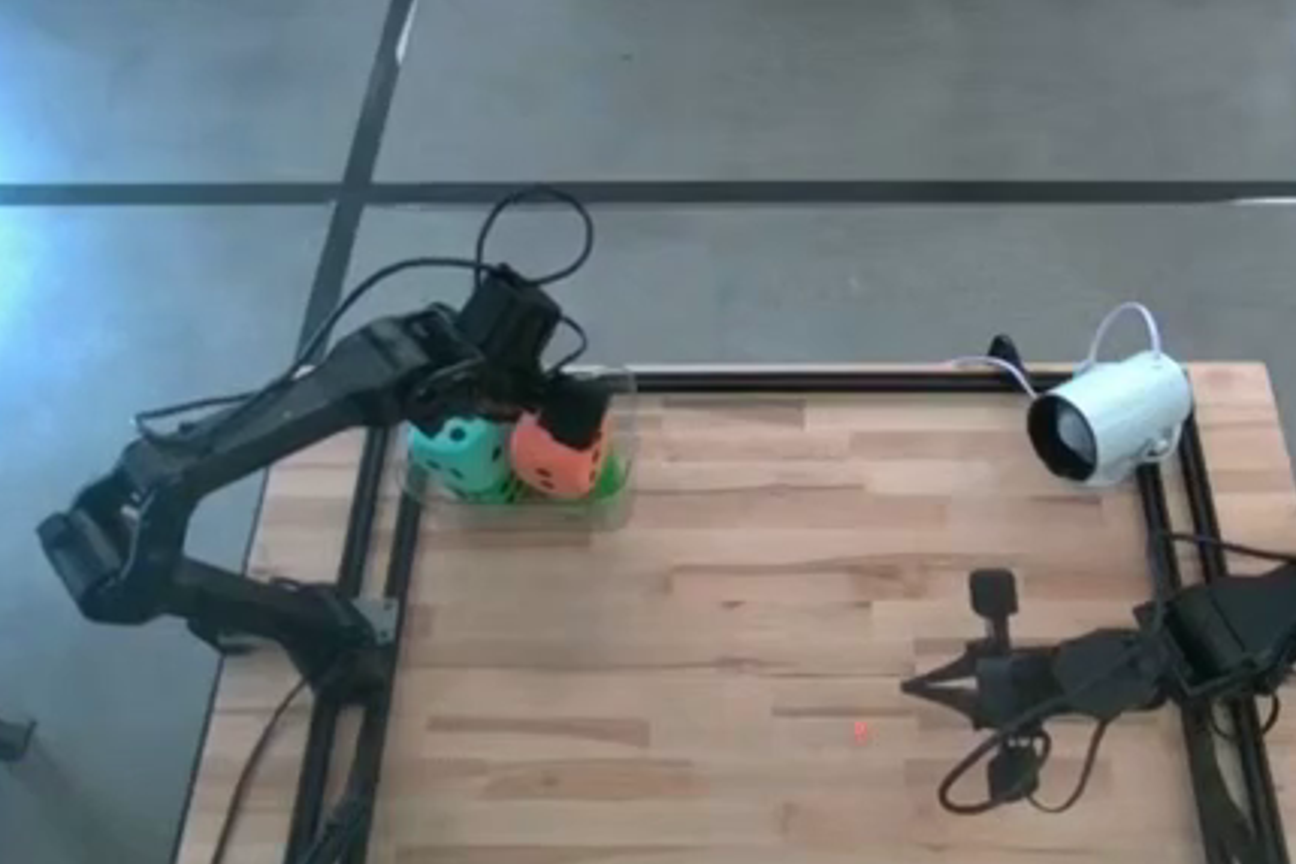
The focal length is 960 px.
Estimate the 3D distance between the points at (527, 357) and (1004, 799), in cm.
56.0
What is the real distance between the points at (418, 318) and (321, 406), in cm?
12.0
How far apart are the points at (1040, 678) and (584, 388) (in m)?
0.479
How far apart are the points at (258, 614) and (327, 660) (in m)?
0.112
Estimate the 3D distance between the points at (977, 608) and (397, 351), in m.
0.497
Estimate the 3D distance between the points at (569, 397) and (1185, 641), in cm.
56.5
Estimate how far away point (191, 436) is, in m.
0.677
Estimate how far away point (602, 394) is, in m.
0.906
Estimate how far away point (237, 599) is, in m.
0.789
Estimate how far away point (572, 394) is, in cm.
89.6
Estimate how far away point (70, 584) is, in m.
0.669
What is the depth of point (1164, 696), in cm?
73.3
